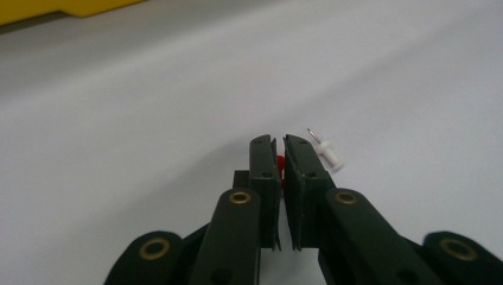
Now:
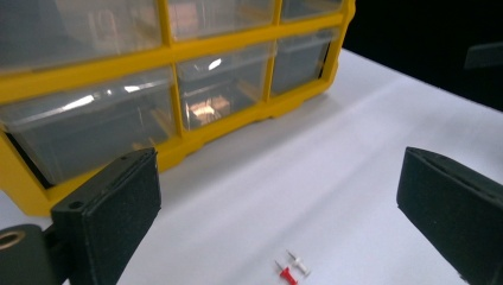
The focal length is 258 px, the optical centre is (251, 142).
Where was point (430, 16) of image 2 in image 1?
out of view
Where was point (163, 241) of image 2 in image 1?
[111, 97]
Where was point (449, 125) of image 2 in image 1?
out of view
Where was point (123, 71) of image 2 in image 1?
out of view
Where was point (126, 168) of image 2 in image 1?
on the gripper
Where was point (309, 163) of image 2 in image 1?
[361, 15]
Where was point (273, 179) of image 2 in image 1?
[300, 31]
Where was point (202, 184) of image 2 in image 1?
[186, 27]
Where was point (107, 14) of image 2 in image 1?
out of view
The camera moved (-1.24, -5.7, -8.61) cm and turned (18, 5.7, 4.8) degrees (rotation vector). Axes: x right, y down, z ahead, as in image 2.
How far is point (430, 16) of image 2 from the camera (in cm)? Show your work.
Match in image 1: out of view, so can't triangulate
Depth by eye ≈ 82.9 cm
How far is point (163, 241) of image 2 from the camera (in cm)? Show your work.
Match in image 1: (111, 97)
Lens distortion: small
Corrected for the turn = (111, 97) rotated by (-18, -5.7, -4.8) degrees = (75, 192)
Shift in x = 75 - 163 = -88 px
Pixels from centre = 75 - 251 = -176 px
Depth = (focal length × move right - pixels from centre × move ahead) / shift = (258 × (-1.24) - (-176) × (-8.61)) / (-88) = (-319.92 - 1515.36) / (-88) = -1835.28 / (-88) = 20.9 cm
